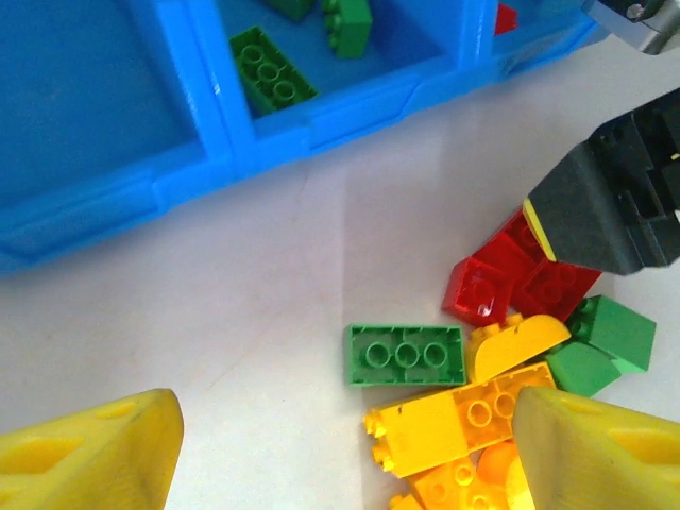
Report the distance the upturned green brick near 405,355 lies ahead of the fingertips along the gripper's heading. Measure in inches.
~4.5 inches
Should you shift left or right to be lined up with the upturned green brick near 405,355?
right
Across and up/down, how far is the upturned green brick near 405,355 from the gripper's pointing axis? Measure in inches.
right: 1.3 inches and down: 3.1 inches
